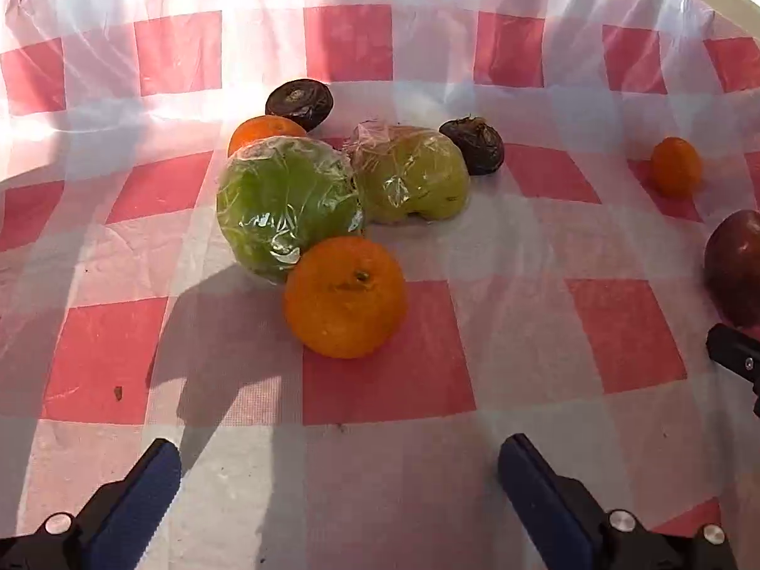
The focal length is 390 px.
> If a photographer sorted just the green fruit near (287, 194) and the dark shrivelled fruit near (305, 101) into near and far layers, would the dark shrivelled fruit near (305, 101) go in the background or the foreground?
The background.
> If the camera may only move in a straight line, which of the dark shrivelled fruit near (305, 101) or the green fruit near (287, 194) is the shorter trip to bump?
The green fruit.
